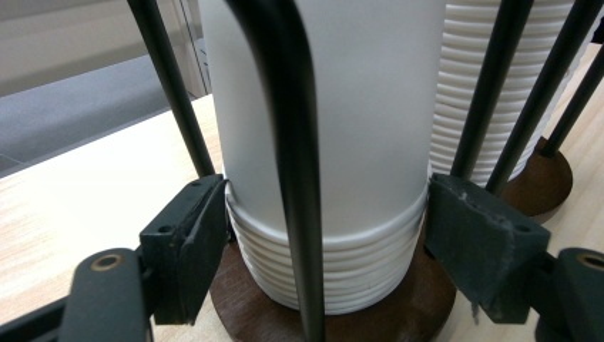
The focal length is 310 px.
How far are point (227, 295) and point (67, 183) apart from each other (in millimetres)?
149

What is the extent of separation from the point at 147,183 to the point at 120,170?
2.8cm

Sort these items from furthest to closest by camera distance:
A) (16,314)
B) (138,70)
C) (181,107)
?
(138,70) → (16,314) → (181,107)

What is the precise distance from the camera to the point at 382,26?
0.161 feet

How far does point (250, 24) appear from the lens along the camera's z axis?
0.027 m

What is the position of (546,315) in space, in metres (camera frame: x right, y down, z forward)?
(0.048, 0.028, 0.060)

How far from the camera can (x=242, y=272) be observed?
126 mm

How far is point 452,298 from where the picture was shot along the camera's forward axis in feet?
0.379

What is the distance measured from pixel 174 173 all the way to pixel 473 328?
0.179m

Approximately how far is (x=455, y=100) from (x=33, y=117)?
2.026 metres

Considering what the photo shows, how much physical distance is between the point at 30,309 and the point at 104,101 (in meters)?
1.852

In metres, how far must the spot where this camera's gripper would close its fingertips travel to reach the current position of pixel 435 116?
0.064

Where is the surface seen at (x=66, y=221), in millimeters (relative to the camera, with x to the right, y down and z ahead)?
(-131, 28, 171)

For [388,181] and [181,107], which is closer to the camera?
[388,181]

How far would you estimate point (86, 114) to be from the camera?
1.557 m

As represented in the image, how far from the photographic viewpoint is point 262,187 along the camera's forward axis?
7.2 centimetres

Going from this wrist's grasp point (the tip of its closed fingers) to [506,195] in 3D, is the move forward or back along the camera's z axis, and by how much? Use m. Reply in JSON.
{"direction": "forward", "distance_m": 0.039}

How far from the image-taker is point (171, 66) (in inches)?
3.56

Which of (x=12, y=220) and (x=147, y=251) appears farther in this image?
(x=12, y=220)

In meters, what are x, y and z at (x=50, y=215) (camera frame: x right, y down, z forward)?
(-0.143, 0.025, 0.175)

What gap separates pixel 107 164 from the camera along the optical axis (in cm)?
21.0

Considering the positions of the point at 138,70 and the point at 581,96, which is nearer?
the point at 581,96

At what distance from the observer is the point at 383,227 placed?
0.245 feet

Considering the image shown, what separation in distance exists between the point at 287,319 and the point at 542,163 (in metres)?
0.160

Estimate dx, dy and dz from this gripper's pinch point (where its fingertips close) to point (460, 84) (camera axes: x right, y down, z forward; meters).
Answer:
(0.054, -0.042, 0.010)

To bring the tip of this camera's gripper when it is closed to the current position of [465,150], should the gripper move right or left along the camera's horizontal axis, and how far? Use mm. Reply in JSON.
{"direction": "right", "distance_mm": 34}

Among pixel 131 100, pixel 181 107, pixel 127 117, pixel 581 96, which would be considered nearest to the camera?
pixel 181 107
